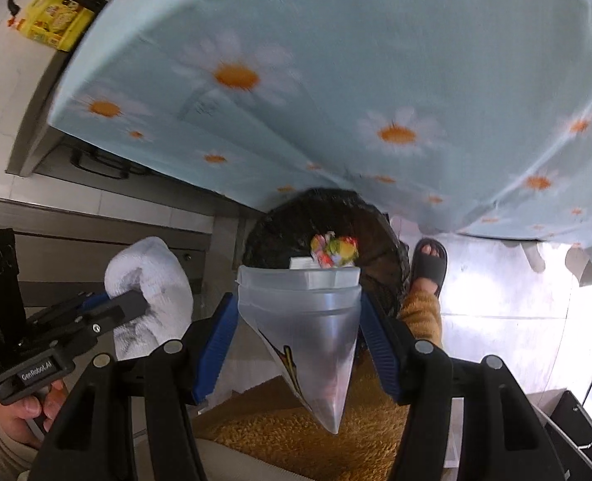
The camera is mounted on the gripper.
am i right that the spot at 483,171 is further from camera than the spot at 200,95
Yep

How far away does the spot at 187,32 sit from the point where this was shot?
6.7 cm

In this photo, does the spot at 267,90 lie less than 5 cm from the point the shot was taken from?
Nope

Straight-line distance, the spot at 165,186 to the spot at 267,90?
83.8 cm

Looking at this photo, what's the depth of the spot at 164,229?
84.6 cm

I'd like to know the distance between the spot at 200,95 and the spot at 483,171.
19.8 cm

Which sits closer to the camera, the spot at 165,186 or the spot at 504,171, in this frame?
The spot at 504,171

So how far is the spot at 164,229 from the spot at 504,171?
95.0 cm

